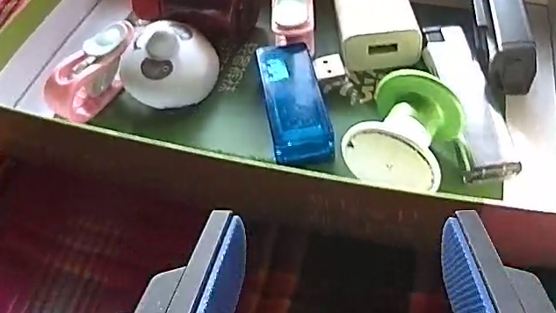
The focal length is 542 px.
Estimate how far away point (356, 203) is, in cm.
15.6
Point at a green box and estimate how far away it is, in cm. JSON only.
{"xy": [255, 190], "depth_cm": 16.3}
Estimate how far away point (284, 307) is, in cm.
16.0
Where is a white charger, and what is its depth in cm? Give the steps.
Location: (376, 20)
Edge pixels: (338, 30), (416, 19)
Size in the image = sqrt((416 - 338)**2 + (30 - 19)**2) = 79 px
True size ~ 3.2 cm
Distance from the camera = focal length * true size / size in the image = 542 * 3.2 / 79 = 22.0 cm
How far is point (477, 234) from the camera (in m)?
0.106
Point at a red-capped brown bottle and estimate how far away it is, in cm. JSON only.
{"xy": [194, 1], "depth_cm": 22.8}
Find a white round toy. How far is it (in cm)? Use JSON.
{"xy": [168, 67], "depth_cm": 20.8}
